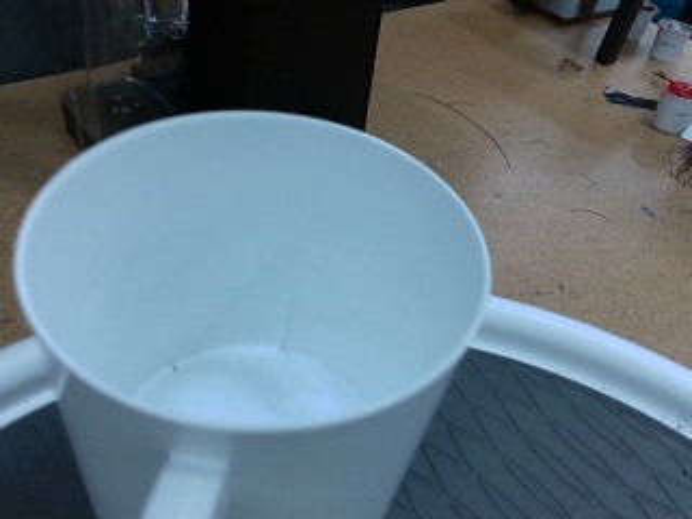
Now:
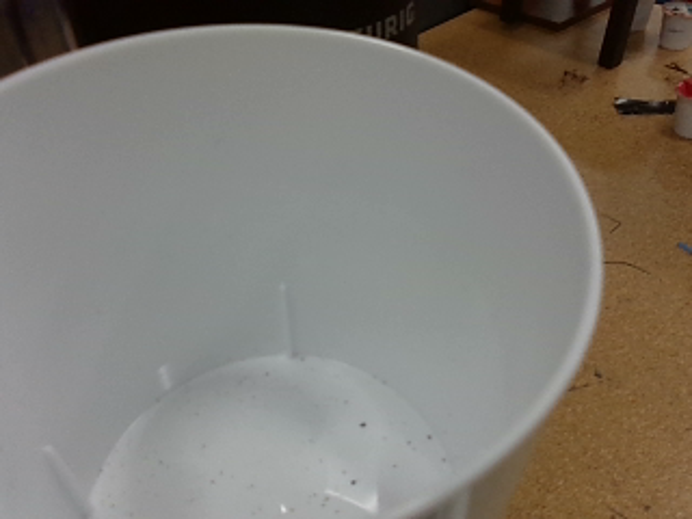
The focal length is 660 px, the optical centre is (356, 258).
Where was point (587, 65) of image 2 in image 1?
[584, 58]
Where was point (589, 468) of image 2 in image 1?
hidden
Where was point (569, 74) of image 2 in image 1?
[568, 62]
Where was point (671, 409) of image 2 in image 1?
[618, 322]
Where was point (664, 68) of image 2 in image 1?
[652, 74]
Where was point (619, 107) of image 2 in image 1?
[608, 95]
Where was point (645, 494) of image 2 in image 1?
hidden
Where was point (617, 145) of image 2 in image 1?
[602, 125]
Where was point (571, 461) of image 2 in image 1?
hidden
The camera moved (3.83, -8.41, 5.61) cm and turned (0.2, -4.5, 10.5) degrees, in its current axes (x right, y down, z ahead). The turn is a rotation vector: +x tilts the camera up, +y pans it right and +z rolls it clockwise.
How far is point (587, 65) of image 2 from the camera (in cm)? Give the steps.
Match in image 1: (584, 58)
Lens distortion: small
Corrected for the turn = (584, 58) rotated by (-0.2, 4.5, -10.5) degrees = (601, 11)
Disparity in y = 11 - 65 = -54 px
Pixels from centre = 11 - 258 = -247 px
Depth = (focal length * move down - pixels from centre * move ahead) / disparity = (660 * (-8.41) - (-247) * 5.61) / (-54) = (-5550.6 - (-1385.67)) / (-54) = -4164.93 / (-54) = 77.1 cm
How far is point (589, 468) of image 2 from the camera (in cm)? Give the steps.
Match in image 1: hidden, so can't triangulate
Estimated depth: about 38.4 cm
